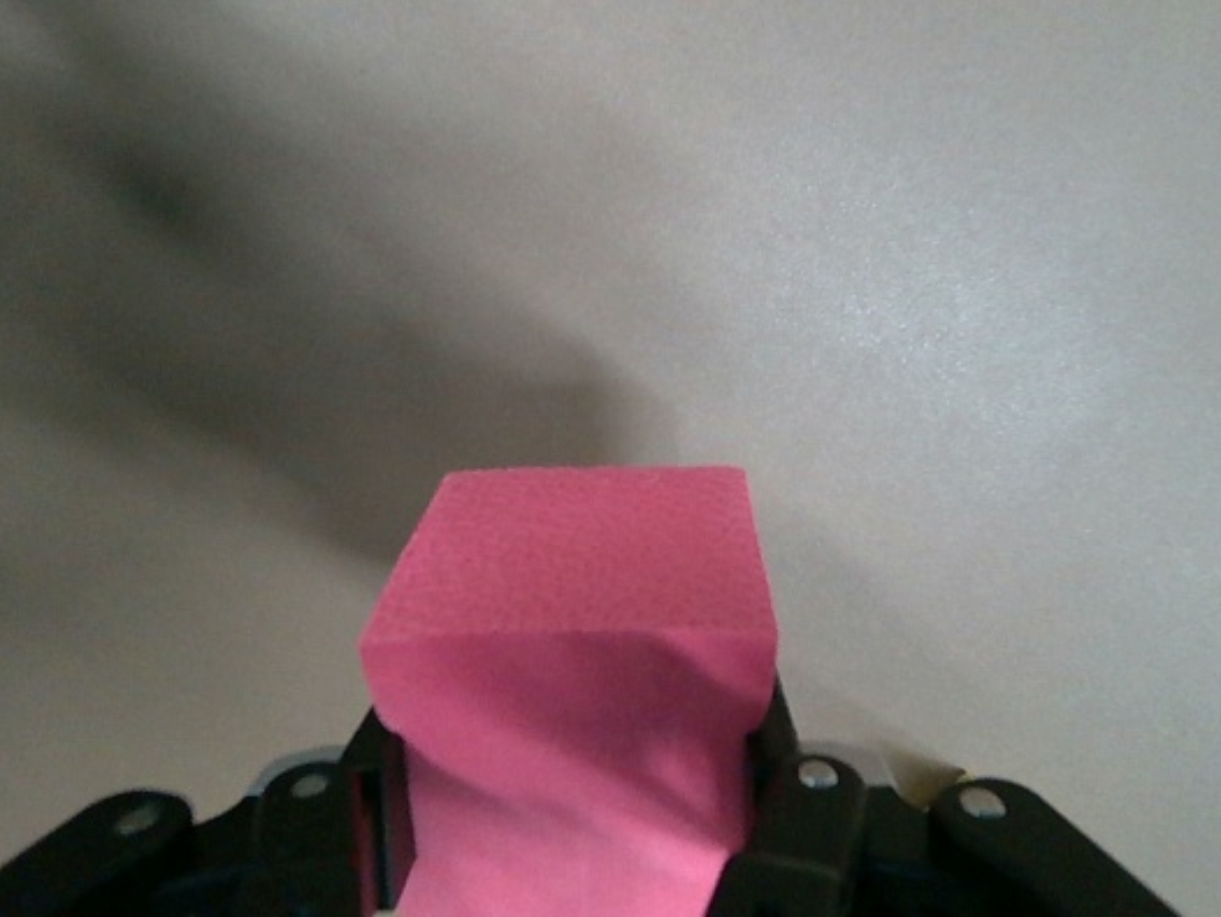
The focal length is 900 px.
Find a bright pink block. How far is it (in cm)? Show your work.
Position in the image: (572, 637)
Endpoints: (373, 695), (772, 690)
Size in the image = √((772 - 373)² + (695 - 690)²) = 399 px
Physical size ≈ 5.5 cm
Depth = focal length · physical size / size in the image = 900 · 5.5 / 399 = 12.4 cm
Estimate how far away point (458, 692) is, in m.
0.12
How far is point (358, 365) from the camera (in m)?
0.23
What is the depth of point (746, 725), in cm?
12.7
